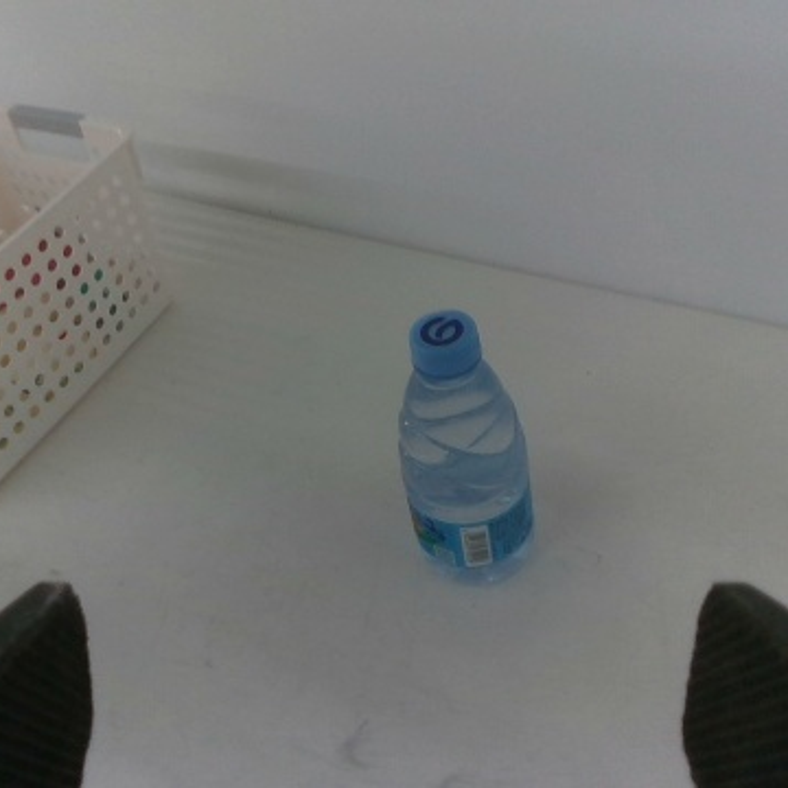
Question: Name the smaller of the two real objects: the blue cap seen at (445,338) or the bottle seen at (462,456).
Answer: The blue cap

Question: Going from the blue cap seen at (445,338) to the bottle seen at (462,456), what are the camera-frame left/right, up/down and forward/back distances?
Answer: 10 mm right, then 55 mm down, then 18 mm forward

